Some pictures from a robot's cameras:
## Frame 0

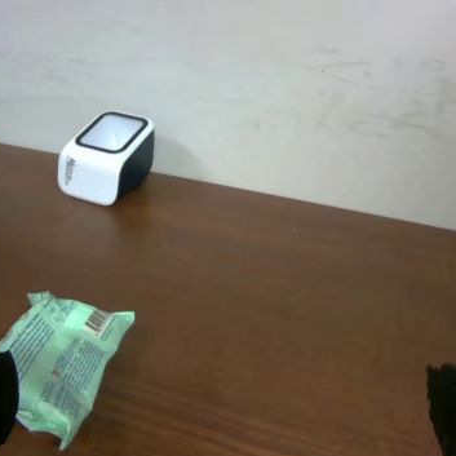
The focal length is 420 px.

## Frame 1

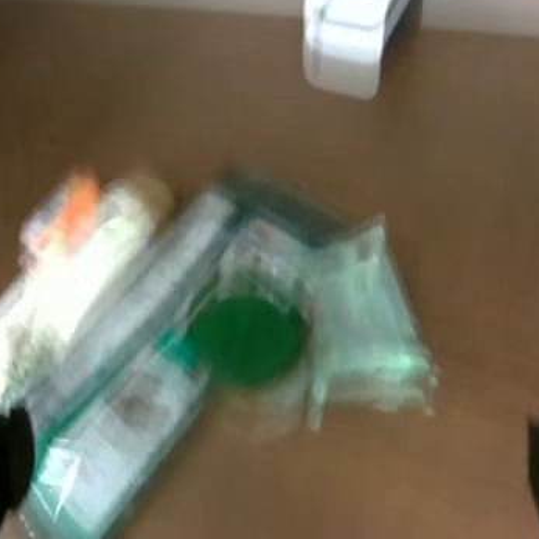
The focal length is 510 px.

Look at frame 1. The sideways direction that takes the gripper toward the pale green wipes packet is right.
